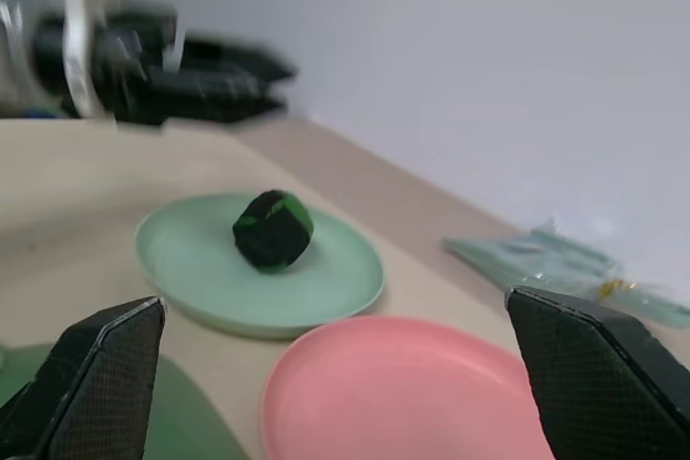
* **the ball near x=274, y=231 distance from viewpoint:** 375 mm
* **the ball near x=274, y=231 measured width:** 62 mm
